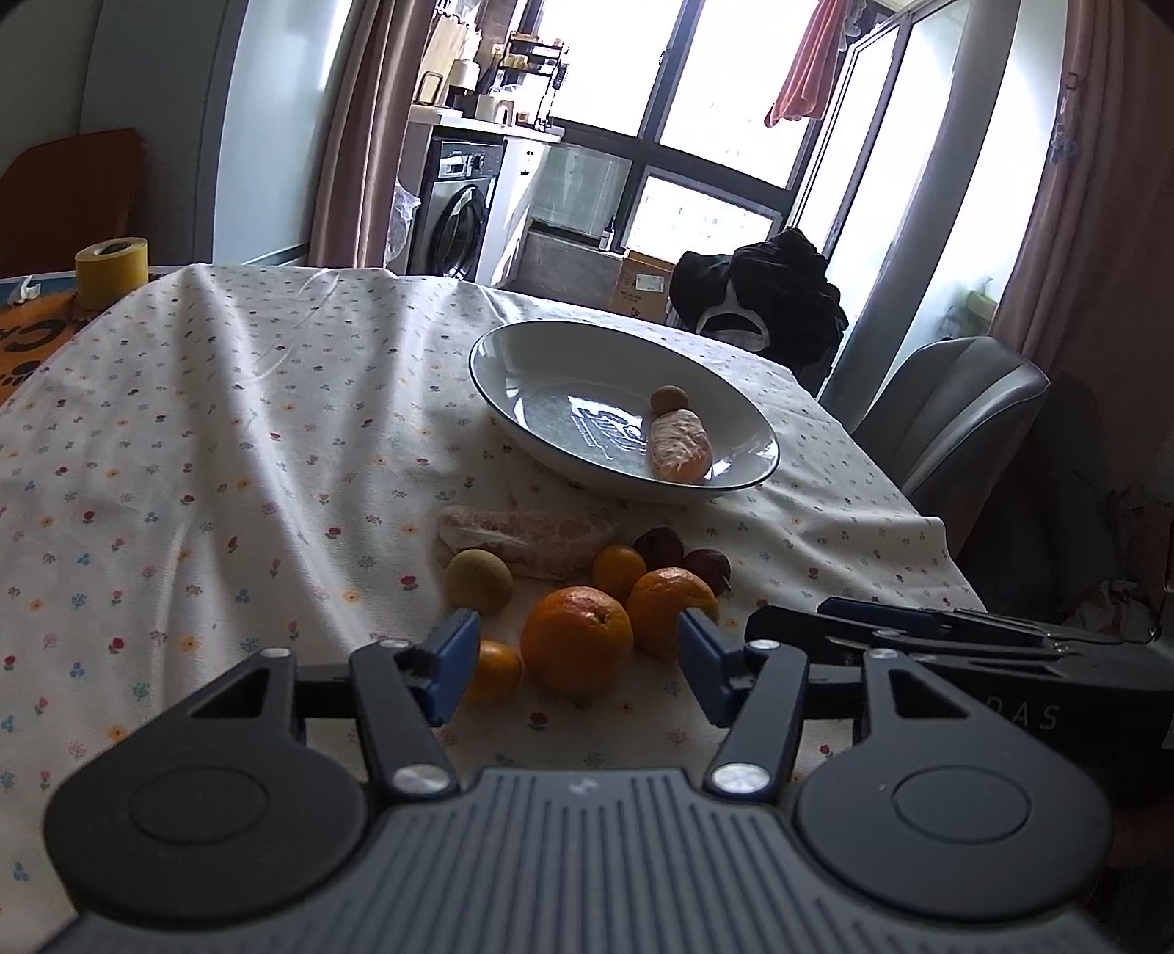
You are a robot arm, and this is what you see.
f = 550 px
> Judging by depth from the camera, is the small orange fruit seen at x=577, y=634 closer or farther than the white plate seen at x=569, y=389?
Closer.
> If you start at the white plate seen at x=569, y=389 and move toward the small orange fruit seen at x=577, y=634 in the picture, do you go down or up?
Down.
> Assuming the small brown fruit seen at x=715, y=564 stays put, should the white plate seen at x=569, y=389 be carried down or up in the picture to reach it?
Down.
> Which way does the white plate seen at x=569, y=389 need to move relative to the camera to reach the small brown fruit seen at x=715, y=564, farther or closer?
Closer.
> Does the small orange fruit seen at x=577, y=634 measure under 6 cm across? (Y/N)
Y.
